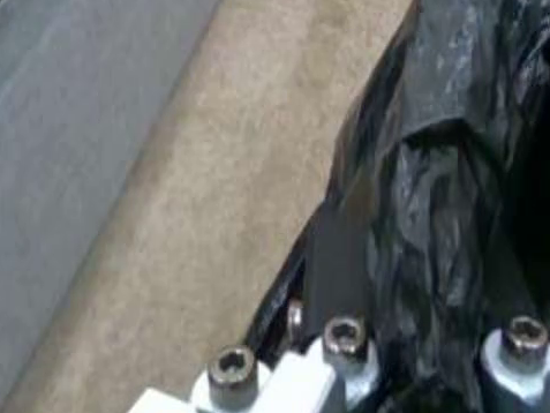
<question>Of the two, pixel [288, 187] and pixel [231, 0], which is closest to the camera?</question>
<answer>pixel [288, 187]</answer>
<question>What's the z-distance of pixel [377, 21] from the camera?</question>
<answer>roughly 69.4 centimetres</answer>
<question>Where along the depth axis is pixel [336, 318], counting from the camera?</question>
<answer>roughly 9.8 centimetres</answer>
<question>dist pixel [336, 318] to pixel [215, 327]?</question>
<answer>roughly 41.1 centimetres</answer>
